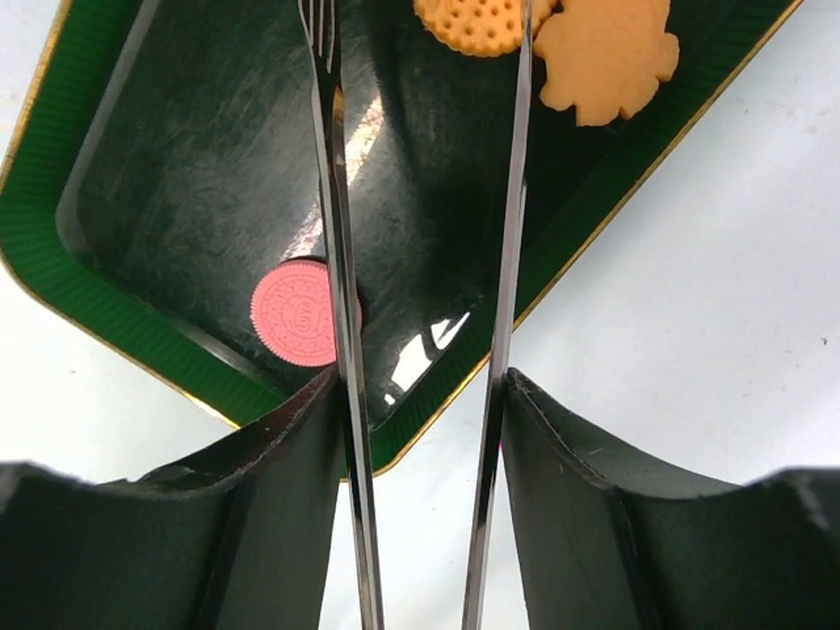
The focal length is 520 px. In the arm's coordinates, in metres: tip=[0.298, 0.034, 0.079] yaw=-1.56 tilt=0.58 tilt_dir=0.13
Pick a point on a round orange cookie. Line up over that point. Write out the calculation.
Round orange cookie: at (475, 20)
Going straight down, the gripper lands at: (434, 314)
Gap right in the picture ≈ 0.013 m
Gap up in the picture ≈ 0.102 m
Picture right, in the arm's axes = (cos(yaw), sin(yaw)) = (cos(-1.56), sin(-1.56)) = (0.011, -1.000)
Picture up, in the arm's axes = (-sin(yaw), cos(yaw)) = (1.000, 0.011)
Move = gap right × picture right + gap up × picture up = 0.013 × (0.011, -1.000) + 0.102 × (1.000, 0.011) = (0.102, -0.012) m
Goal = tip + move = (0.298, 0.034) + (0.102, -0.012) = (0.400, 0.022) m
Distance to move = √(0.102² + (-0.012)²) = 0.103 m
Lined up to begin with (within 0.02 m)? 0.103 ≥ 0.02, so no
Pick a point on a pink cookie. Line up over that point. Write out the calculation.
Pink cookie: at (295, 314)
Going straight down, the gripper lands at: (434, 314)
Gap right in the picture ≈ -0.055 m
Gap up in the picture ≈ 0.001 m
Picture right, in the arm's axes = (cos(yaw), sin(yaw)) = (cos(-1.56), sin(-1.56)) = (0.011, -1.000)
Picture up, in the arm's axes = (-sin(yaw), cos(yaw)) = (1.000, 0.011)
Move = gap right × picture right + gap up × picture up = -0.055 × (0.011, -1.000) + 0.001 × (1.000, 0.011) = (0.000, 0.055) m
Goal = tip + move = (0.298, 0.034) + (0.000, 0.055) = (0.298, 0.089) m
Distance to move = √(0.000² + 0.055²) = 0.055 m
Lined up to begin with (within 0.02 m)? 0.055 ≥ 0.02, so no
